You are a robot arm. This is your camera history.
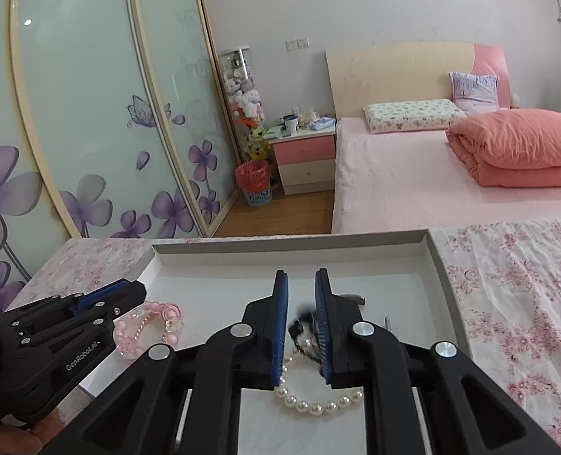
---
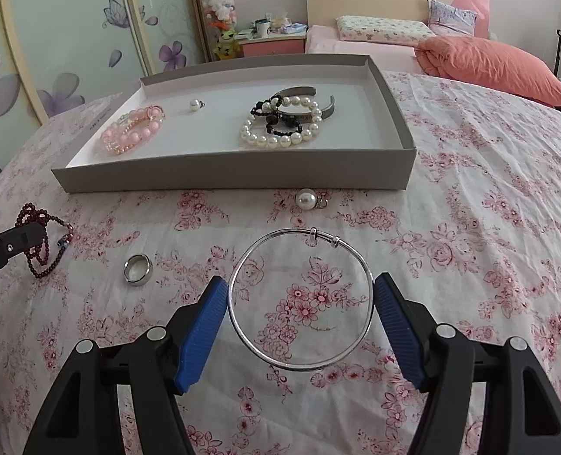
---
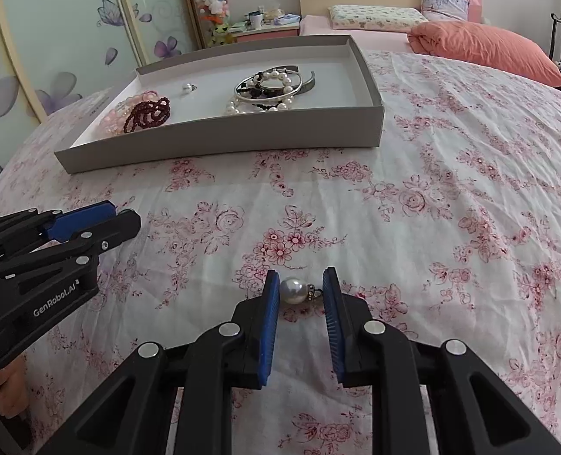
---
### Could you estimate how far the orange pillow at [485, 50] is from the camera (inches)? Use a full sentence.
The distance from the camera to the orange pillow at [485, 50] comes out to 24.9 inches.

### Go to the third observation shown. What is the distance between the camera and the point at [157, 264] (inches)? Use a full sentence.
The depth of the point at [157, 264] is 5.8 inches.

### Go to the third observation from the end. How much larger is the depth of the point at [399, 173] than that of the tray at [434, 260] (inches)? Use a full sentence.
Compared with the tray at [434, 260], the point at [399, 173] is farther from the lens by 32.0 inches.

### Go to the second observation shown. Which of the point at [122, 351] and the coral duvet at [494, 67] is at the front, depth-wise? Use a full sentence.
Out of the point at [122, 351] and the coral duvet at [494, 67], closest to the camera is the point at [122, 351].

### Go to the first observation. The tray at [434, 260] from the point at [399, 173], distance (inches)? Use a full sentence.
Between the tray at [434, 260] and the point at [399, 173], the distance is 36.3 inches.

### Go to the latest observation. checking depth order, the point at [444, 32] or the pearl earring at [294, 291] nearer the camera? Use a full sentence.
Of the point at [444, 32] and the pearl earring at [294, 291], the one in front from the camera's view is the pearl earring at [294, 291].

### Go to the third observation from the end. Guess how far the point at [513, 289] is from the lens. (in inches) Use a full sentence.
The distance from the camera to the point at [513, 289] is 6.8 inches.

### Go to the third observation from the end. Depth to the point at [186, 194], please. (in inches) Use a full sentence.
The z-distance from the camera to the point at [186, 194] is 61.8 inches.

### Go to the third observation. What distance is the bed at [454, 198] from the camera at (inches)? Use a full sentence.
The distance from the camera to the bed at [454, 198] comes out to 5.6 inches.

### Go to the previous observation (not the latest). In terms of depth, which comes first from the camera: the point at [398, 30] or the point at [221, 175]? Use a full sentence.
Of the point at [398, 30] and the point at [221, 175], the lower depth value goes to the point at [221, 175].

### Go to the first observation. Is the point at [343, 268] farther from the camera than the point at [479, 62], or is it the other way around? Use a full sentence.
Of the point at [343, 268] and the point at [479, 62], the more remote from the camera is the point at [479, 62].

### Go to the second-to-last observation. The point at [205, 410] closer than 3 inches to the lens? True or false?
false

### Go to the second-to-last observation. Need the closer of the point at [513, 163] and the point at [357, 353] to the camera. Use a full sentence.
In the depth comparison of the point at [513, 163] and the point at [357, 353], the closer one is the point at [357, 353].

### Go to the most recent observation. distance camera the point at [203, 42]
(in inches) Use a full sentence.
The depth at the point at [203, 42] is 71.8 inches.

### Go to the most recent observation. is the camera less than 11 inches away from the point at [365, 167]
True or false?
true

